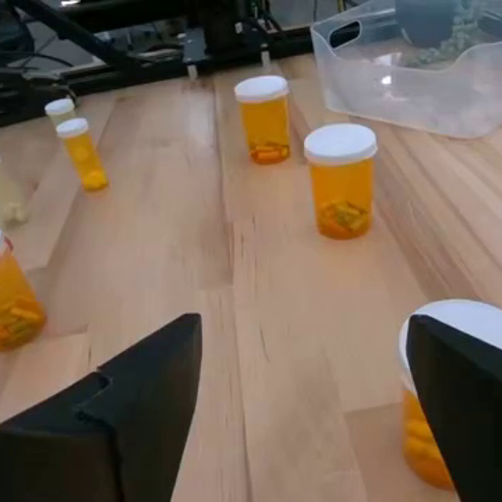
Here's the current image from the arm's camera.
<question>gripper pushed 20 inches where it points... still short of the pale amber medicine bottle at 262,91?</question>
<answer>no</answer>
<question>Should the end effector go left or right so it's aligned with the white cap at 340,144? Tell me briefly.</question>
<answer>Should be right.</answer>
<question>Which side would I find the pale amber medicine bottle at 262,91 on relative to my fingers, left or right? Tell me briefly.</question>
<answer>Pretty sure it's left.</answer>
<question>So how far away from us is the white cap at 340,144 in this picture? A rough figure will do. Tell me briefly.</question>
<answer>I'd say 11 inches.</answer>
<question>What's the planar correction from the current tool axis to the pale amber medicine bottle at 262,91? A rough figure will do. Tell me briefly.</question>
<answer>Move 1 inch to the left and 2 inches up.</answer>
